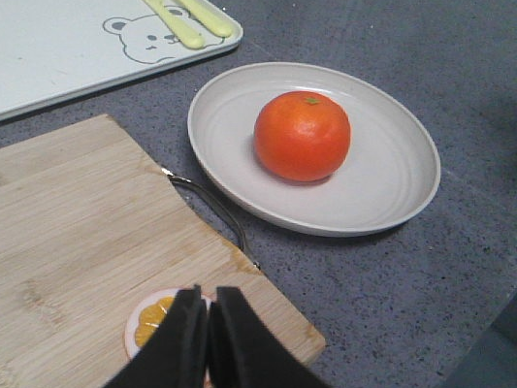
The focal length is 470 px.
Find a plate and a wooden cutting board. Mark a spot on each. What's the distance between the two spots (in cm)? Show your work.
Plate: at (386, 180), depth ≈ 38.7 cm
Wooden cutting board: at (33, 243), depth ≈ 28.7 cm
Gap in the image plane ≈ 25.4 cm
Depth gap = 38.7 - 28.7 = 10.0 cm
Distance = √(gap in the image plane² + depth gap²) = √(25.4² + 10.0²) = 27.3 cm
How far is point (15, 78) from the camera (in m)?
0.41
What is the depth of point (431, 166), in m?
0.38
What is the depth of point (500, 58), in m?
0.56
